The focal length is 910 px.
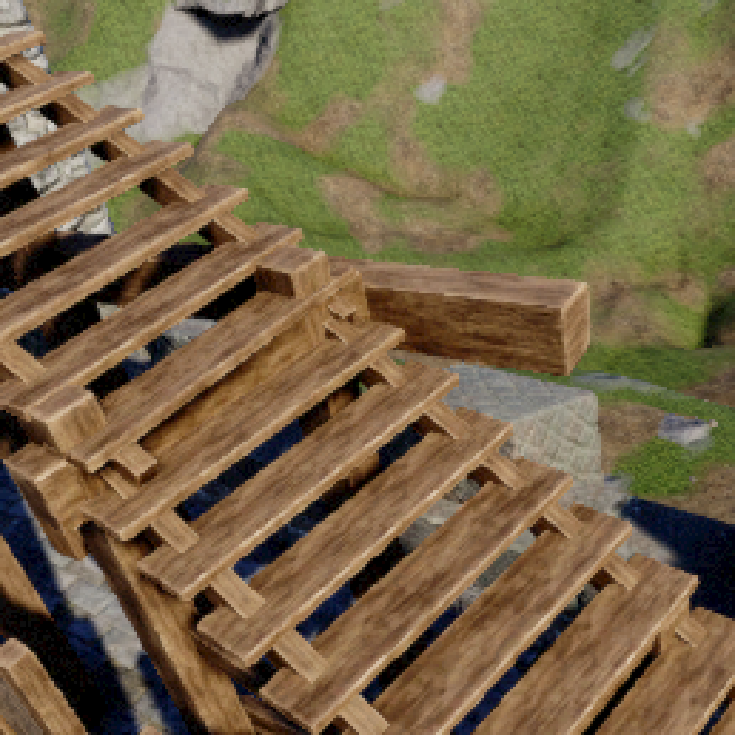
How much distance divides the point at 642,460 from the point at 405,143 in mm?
32503

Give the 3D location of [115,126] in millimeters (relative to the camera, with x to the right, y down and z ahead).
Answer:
(-1359, -1250, 5266)

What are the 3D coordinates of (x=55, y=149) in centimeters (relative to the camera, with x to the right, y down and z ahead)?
(-161, -108, 503)

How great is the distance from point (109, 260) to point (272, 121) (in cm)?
5229

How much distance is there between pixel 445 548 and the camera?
4.14 m

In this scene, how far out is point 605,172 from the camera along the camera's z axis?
166ft

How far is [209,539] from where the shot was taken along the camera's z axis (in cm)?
392

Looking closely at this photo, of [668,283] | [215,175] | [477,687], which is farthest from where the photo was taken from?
[215,175]

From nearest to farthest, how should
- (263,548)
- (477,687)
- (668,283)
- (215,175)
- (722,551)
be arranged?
(477,687)
(722,551)
(263,548)
(668,283)
(215,175)

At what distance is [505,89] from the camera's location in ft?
185

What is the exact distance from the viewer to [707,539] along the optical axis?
254 inches

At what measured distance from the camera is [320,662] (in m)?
3.67

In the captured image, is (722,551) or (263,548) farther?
(263,548)

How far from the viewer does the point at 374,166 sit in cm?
5453

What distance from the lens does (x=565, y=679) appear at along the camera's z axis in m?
3.78

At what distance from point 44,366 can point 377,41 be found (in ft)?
187

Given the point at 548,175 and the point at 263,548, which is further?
the point at 548,175

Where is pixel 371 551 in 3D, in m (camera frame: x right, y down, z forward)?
(0.02, 0.83, 3.97)

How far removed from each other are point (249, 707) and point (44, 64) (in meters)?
10.5

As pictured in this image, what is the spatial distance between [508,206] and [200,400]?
49.2m

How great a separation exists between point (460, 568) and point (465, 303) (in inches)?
55.3

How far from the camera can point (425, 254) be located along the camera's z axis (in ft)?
156
